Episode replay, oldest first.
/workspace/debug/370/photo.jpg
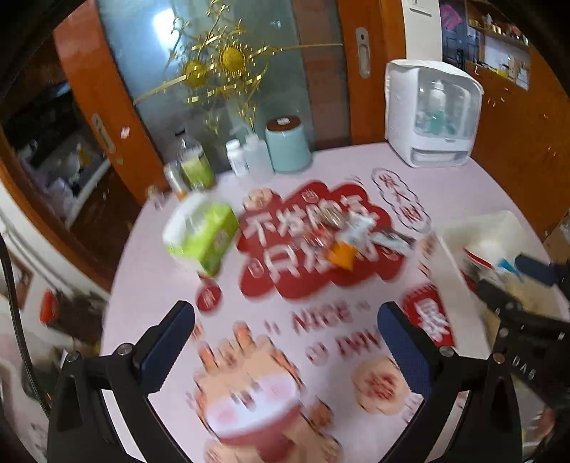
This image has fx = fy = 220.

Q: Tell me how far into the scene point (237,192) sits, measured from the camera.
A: ~56.1 cm
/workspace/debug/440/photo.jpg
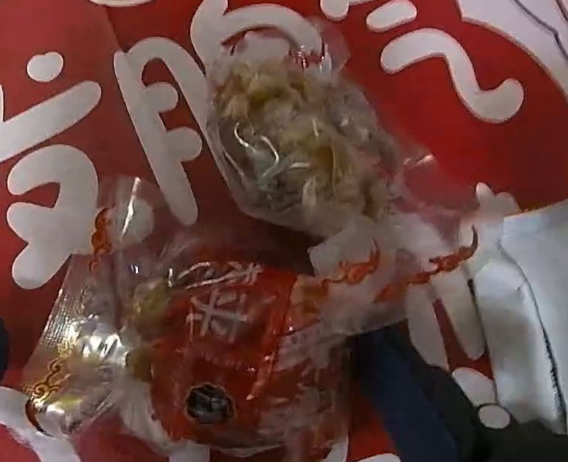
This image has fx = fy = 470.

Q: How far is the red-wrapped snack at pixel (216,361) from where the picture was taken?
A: ~8.8 cm
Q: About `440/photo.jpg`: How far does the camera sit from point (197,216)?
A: ~12.7 cm
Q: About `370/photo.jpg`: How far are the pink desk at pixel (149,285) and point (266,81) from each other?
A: ~58.7 cm
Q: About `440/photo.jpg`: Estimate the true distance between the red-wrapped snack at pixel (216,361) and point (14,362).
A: ~6.3 cm
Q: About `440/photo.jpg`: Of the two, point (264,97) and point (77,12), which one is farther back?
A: Point (77,12)
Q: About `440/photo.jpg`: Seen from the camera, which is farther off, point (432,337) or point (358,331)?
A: Point (432,337)
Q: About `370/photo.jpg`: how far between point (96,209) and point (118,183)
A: ~33.8 cm
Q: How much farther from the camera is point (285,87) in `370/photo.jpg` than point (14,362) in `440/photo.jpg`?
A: 38.9 cm
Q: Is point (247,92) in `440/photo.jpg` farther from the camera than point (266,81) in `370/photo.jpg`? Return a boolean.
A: False
